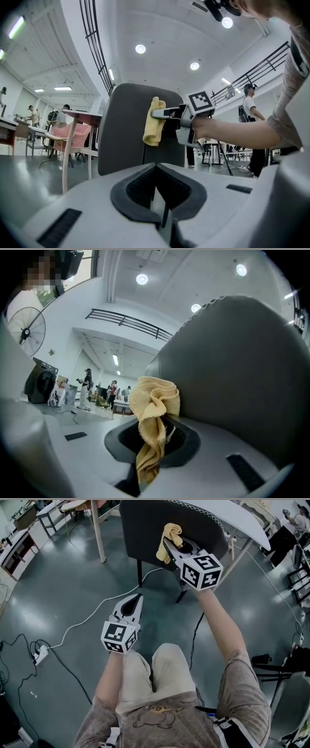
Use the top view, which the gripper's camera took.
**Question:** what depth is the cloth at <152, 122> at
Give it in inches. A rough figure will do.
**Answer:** 10 inches

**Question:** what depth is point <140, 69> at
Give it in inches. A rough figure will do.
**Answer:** 214 inches

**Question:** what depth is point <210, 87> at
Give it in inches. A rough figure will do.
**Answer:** 210 inches

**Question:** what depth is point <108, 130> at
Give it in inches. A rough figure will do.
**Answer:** 11 inches

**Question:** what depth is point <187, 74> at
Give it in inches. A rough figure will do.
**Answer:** 211 inches

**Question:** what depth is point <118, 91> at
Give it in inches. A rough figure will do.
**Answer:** 11 inches

